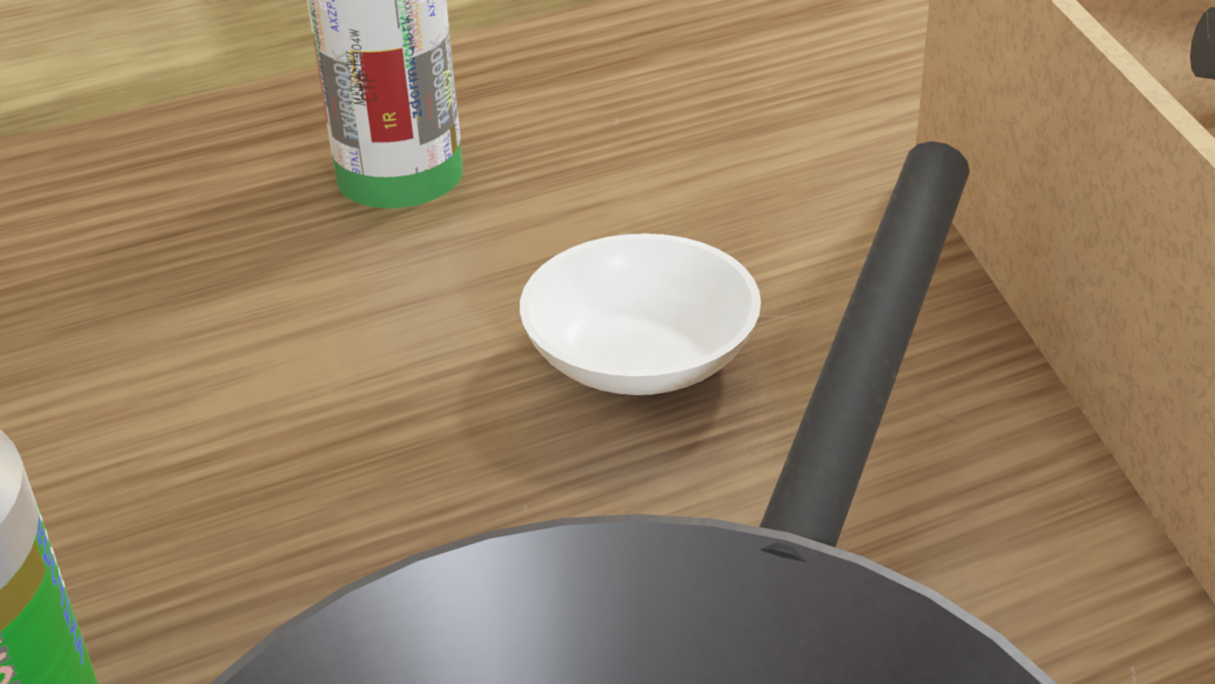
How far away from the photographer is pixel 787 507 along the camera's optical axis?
0.441 metres

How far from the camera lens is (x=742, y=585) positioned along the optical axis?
437 millimetres

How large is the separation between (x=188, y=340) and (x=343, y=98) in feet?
0.374

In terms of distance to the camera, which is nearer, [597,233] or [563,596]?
[563,596]

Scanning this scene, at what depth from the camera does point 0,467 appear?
37.0 cm

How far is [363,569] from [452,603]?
2.60 inches

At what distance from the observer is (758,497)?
511mm

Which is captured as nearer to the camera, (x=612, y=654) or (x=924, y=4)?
(x=612, y=654)

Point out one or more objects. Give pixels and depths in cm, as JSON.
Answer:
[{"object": "bowl", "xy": [640, 312], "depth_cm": 58.5}]

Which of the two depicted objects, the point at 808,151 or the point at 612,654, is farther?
the point at 808,151

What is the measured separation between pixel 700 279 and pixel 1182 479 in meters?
0.185

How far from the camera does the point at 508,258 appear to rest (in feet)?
2.044

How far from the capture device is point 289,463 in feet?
1.746

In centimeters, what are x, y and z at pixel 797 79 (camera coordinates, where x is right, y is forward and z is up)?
(8.6, 72.8, 11.9)

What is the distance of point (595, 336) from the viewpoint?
575mm

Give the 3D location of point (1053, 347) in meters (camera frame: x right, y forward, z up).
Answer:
(0.153, 0.555, -0.002)

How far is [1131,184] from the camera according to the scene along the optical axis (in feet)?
1.578

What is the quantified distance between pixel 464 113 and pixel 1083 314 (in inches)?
11.92
